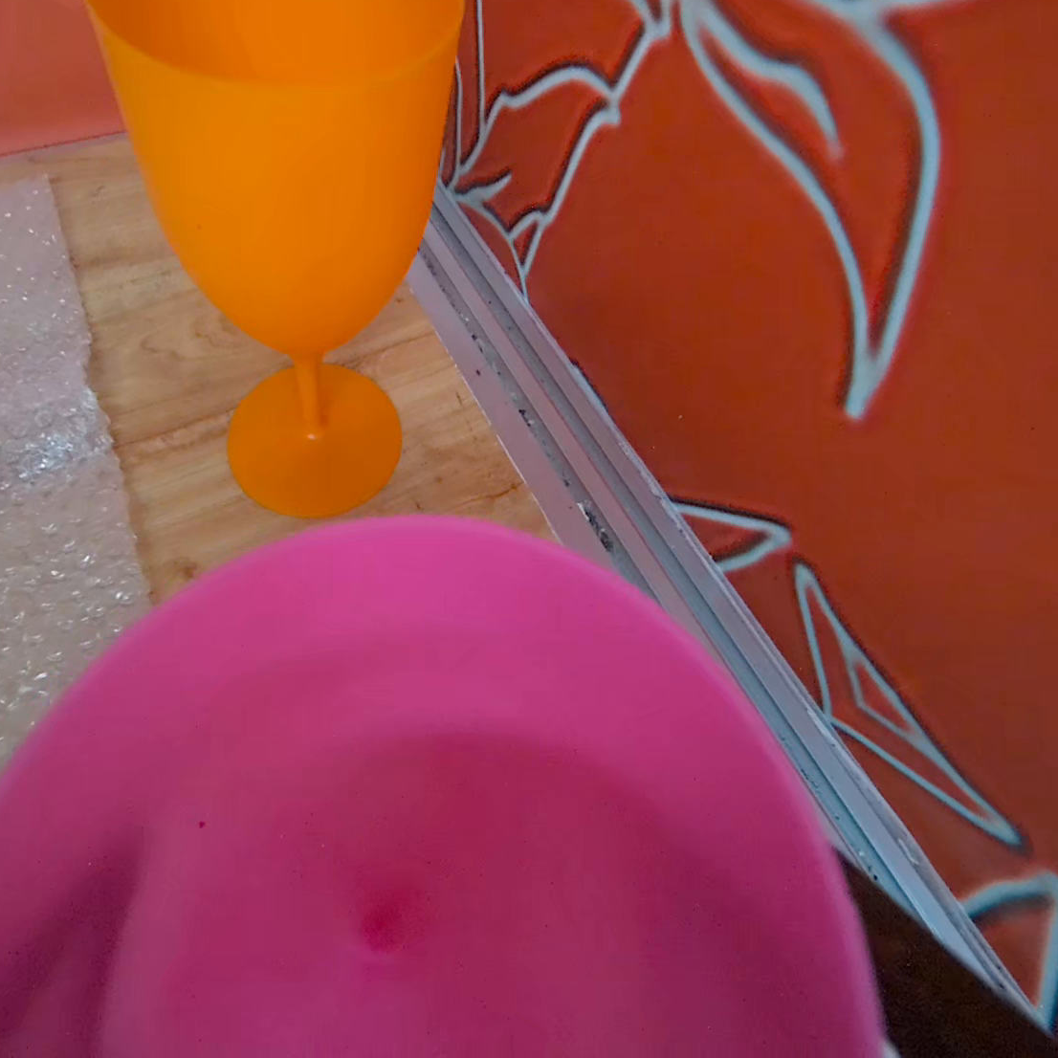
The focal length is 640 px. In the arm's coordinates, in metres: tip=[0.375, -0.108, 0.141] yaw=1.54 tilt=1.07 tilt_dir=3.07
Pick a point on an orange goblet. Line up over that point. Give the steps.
Orange goblet: at (279, 23)
Going straight down, the gripper lands at: (407, 897)
Offset right in the picture ~ -0.048 m
Offset up in the picture ~ 0.186 m
Picture right, in the arm's axes = (cos(yaw), sin(yaw)) = (cos(1.54), sin(1.54)) = (0.031, 1.000)
Picture up, in the arm's axes = (-sin(yaw), cos(yaw)) = (-1.000, 0.031)
Move = offset right * picture right + offset up * picture up = -0.048 * (0.031, 1.000) + 0.186 * (-1.000, 0.031) = (-0.187, -0.042) m
Goal = tip + move = (0.375, -0.108) + (-0.187, -0.042) = (0.188, -0.150) m
Length of the move = sqrt((-0.187)**2 + (-0.042)**2) = 0.192 m
Already lined up (within 0.02 m)? 0.192 >= 0.02, so no
